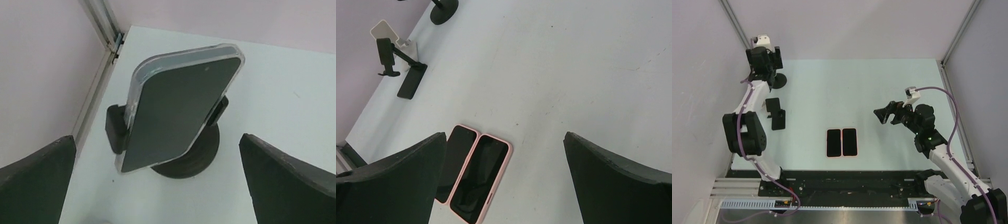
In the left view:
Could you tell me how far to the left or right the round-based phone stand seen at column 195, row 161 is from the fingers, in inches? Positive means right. 1.8
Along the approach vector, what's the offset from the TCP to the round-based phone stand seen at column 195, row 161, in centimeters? 9.3
